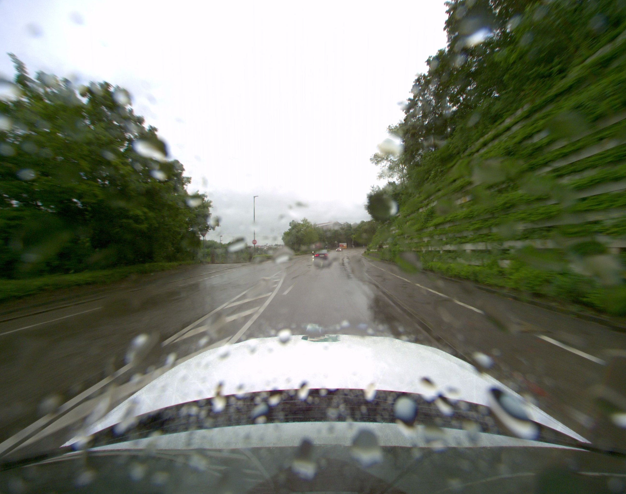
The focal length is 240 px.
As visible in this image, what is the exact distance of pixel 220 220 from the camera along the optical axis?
22461 millimetres

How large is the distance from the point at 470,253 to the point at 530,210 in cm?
303

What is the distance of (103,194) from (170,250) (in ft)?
29.8

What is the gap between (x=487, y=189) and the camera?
9516 millimetres

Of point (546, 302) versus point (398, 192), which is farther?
point (398, 192)

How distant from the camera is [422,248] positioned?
14.7 metres

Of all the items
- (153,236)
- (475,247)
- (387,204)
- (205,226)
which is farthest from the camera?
(387,204)

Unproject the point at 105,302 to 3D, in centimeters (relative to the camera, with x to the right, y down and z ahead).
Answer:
(-578, 153, 668)

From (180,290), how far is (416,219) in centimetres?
1520

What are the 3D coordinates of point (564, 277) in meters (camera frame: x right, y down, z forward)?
(5.05, 0.60, 4.62)

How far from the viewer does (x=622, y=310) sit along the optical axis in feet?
12.8

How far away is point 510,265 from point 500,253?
3.12 feet

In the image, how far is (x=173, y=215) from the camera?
1251 cm

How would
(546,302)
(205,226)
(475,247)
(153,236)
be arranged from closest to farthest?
(546,302) → (475,247) → (153,236) → (205,226)

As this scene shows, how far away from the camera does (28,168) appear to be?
7913 mm

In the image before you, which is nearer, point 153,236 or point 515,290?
point 515,290

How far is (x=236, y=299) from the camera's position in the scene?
6.78m

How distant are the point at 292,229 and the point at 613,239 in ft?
185

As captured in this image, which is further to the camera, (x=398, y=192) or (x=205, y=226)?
(x=398, y=192)

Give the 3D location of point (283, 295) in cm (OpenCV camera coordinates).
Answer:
(-92, 148, 736)

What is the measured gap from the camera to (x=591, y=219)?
5.08 metres

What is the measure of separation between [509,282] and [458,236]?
470cm

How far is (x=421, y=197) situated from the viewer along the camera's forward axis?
675 inches
